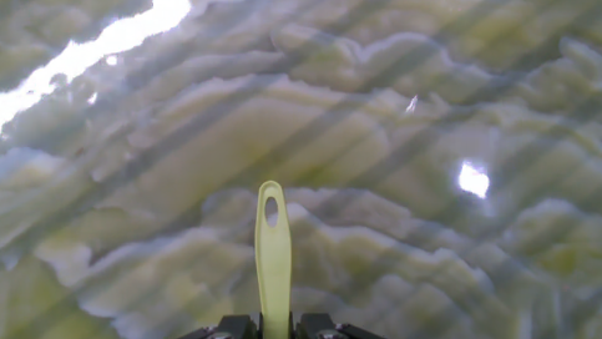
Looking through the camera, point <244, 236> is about 295 millimetres away.
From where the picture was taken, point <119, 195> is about 297 millimetres away.
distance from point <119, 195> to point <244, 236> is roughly 70 millimetres
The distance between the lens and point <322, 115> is 309 millimetres.
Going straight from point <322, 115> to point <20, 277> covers 179 millimetres.
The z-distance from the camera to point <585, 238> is 301 millimetres.
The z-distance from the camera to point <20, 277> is 287 millimetres.
